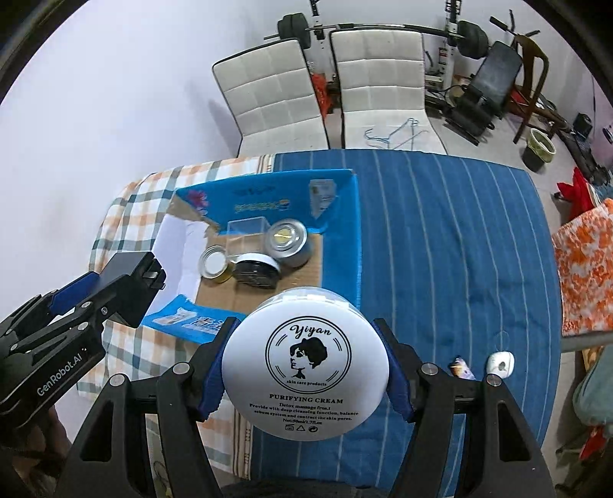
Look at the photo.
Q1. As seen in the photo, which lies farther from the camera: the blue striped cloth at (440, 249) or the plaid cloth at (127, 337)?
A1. the plaid cloth

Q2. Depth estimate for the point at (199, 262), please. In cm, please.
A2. 42.0 cm

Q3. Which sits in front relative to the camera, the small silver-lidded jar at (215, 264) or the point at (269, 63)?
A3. the small silver-lidded jar at (215, 264)

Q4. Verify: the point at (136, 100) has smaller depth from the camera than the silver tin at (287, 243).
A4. nope

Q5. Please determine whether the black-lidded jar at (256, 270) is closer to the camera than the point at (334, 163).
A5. yep

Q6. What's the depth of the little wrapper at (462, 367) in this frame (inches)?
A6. 10.8 in

